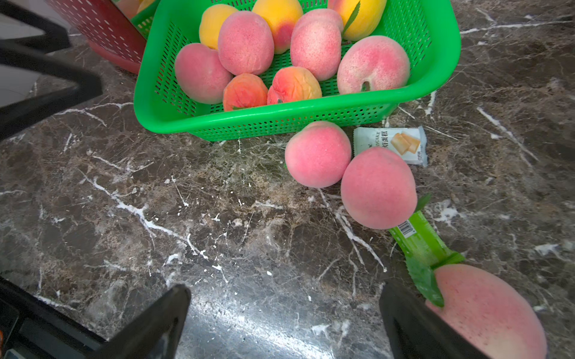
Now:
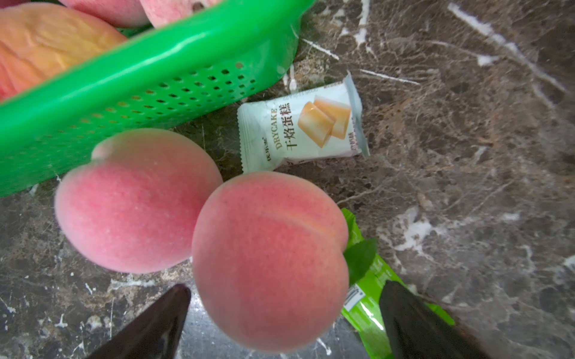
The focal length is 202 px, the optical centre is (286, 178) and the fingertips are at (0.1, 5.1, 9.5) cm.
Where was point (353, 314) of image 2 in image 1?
[407, 240]
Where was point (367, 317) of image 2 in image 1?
[415, 244]
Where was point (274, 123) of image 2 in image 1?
[377, 138]
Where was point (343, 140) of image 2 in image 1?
[414, 154]
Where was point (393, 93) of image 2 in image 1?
[443, 141]
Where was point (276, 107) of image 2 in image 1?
[379, 131]
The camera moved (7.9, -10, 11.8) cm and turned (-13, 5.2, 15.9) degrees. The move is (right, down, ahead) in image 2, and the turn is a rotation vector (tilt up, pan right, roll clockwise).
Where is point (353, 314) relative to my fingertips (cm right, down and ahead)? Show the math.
Match in image 1: (407, 240)
Lens distortion: small
Corrected for the turn = (407, 240) rotated by (13, -5.2, -15.9) degrees = (386, 161)
Parallax in y = 161 - 314 = -153 px
Pixels from centre = 161 - 178 = -17 px
Depth = (focal length * move down - pixels from centre * move ahead) / parallax = (202 * (-10) - (-17) * 11.8) / (-153) = (-2020 - (-200.6)) / (-153) = -1819.4 / (-153) = 11.9 cm
Right of the camera ~ 4.0 cm
Down from the camera ~ 7.5 cm
From the fingertips = (right, down, depth) - fingertips = (4.0, 7.5, 11.9) - (0.1, 5.1, 9.5) = (3.9, 2.4, 2.4) cm
Would closing now pinch that exact spot? no
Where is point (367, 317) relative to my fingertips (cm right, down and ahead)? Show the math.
Match in image 1: (415, 244)
Lens distortion: small
Corrected for the turn = (415, 244) rotated by (13, -5.2, -15.9) degrees = (394, 163)
Parallax in y = 163 - 317 = -154 px
Pixels from centre = 163 - 178 = -15 px
Depth = (focal length * move down - pixels from centre * move ahead) / parallax = (202 * (-10) - (-15) * 11.8) / (-154) = (-2020 - (-177)) / (-154) = -1843 / (-154) = 12.0 cm
Right of the camera ~ 4.8 cm
Down from the camera ~ 7.8 cm
From the fingertips = (right, down, depth) - fingertips = (4.8, 7.8, 12.0) - (0.1, 5.1, 9.5) = (4.7, 2.7, 2.5) cm
Would closing now pinch that exact spot? no
